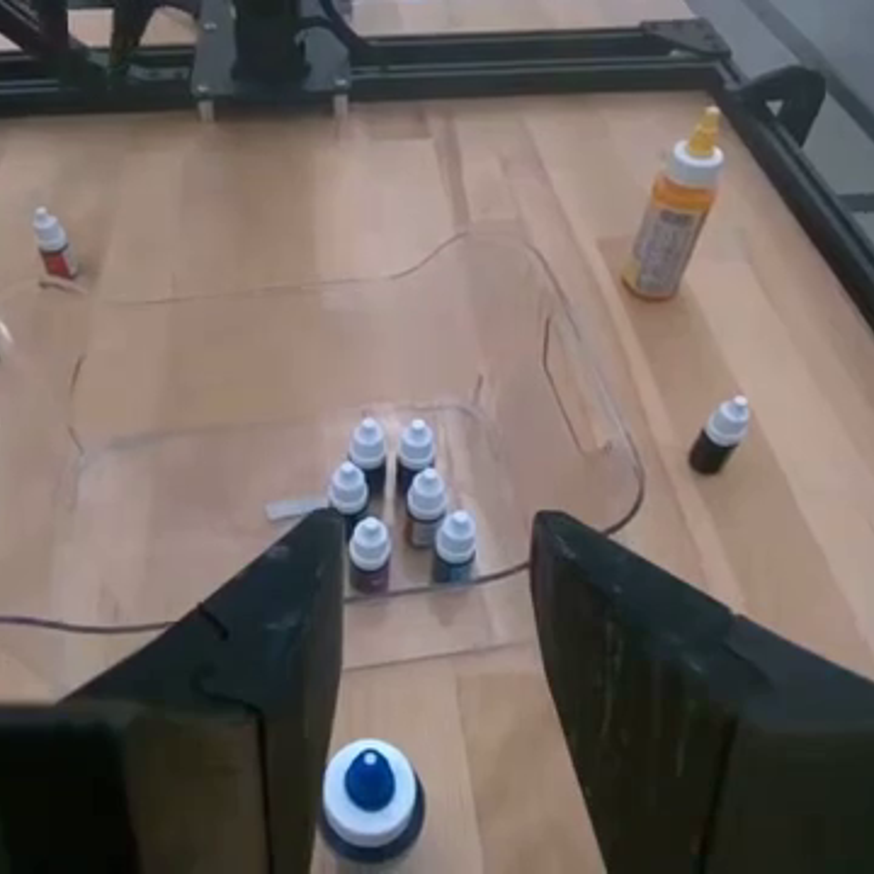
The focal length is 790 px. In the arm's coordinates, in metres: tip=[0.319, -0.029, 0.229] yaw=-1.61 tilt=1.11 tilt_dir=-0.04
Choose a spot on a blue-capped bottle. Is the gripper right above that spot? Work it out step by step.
Blue-capped bottle: pixel (372, 795)
Where the gripper would land: below the picture
Offset right in the picture: about -0.007 m
Offset up in the picture: about 0.018 m
Picture right, in the arm's axes = (cos(yaw), sin(yaw)) = (cos(-1.61), sin(-1.61)) = (-0.039, -0.999)
Picture up, in the arm's axes = (-sin(yaw), cos(yaw)) = (0.999, -0.039)
Move = offset right * picture right + offset up * picture up = -0.007 * (-0.039, -0.999) + 0.018 * (0.999, -0.039) = (0.018, 0.006) m
New position = tip + move = (0.319, -0.029) + (0.018, 0.006) = (0.337, -0.023) m
Distance to move = sqrt(0.018^2 + 0.006^2) = 0.019 m
Lined up (within 0.02 m)? 0.019 < 0.02, so yes
